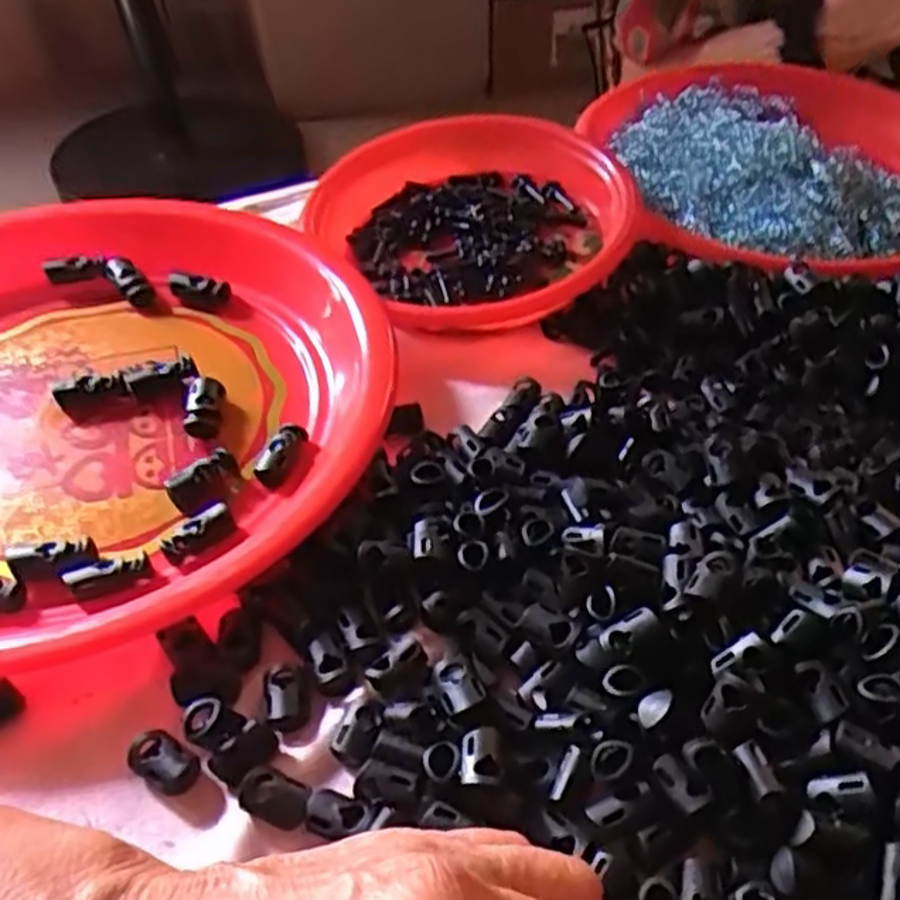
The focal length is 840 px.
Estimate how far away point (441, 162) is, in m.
0.410
